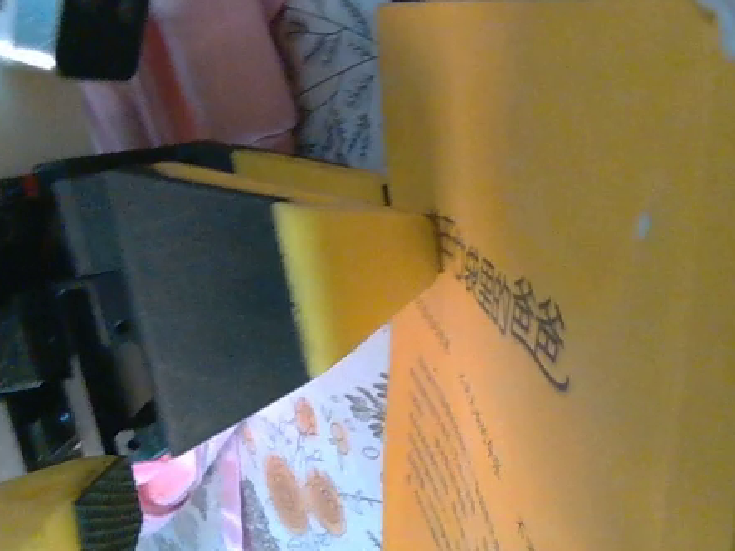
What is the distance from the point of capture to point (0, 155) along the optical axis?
0.147 metres

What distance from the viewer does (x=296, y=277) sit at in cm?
12.2

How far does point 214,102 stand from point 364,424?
0.130 meters

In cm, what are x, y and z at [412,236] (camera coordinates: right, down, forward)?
(0.9, -0.8, 13.4)

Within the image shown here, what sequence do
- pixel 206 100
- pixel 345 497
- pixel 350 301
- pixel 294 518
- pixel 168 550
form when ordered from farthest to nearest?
pixel 168 550, pixel 294 518, pixel 345 497, pixel 206 100, pixel 350 301

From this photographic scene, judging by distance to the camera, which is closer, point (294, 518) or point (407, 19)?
point (407, 19)

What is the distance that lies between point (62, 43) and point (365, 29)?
0.094 metres

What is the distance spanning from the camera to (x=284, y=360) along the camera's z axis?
0.415ft

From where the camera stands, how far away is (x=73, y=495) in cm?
8.0

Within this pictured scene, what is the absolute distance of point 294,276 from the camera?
0.122 m

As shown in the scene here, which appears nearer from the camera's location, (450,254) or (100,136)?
(450,254)

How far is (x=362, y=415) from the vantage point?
25.1 cm

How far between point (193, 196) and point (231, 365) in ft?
0.110

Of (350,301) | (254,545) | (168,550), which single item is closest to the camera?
(350,301)

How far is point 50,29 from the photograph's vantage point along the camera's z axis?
0.139 m

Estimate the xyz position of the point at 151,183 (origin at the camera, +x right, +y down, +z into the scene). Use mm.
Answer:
(-41, -17, 121)

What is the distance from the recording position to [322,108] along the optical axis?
231 mm

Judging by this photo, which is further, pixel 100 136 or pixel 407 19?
pixel 100 136

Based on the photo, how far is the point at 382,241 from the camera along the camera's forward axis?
0.425 feet

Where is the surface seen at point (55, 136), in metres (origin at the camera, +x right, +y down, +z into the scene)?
(-0.076, -0.034, 0.157)

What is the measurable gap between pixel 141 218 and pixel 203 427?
0.043 metres

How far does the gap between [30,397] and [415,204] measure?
0.300ft

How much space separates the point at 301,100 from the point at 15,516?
0.192 meters
